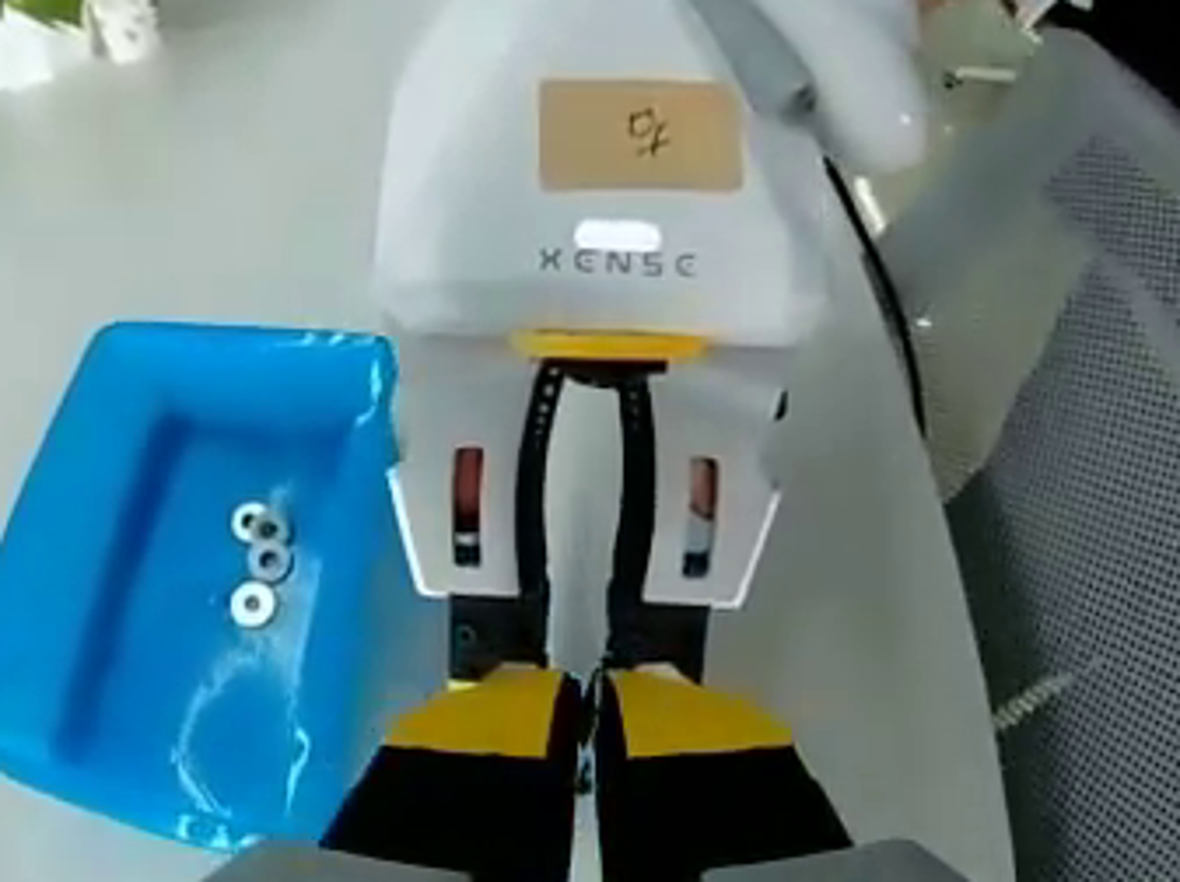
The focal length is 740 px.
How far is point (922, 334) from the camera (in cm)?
34.0
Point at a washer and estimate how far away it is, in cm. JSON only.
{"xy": [253, 600], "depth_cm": 22.3}
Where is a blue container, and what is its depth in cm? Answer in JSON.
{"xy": [113, 687], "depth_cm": 19.4}
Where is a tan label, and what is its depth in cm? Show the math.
Location: (611, 134)
Endpoints: (540, 136), (740, 136)
Size in the image = 740 - 540 = 200 px
Real size ~ 2.6 cm
Depth = focal length * real size / size in the image = 740 * 2.6 / 200 = 9.6 cm
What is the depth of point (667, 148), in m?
0.091
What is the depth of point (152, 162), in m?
0.397
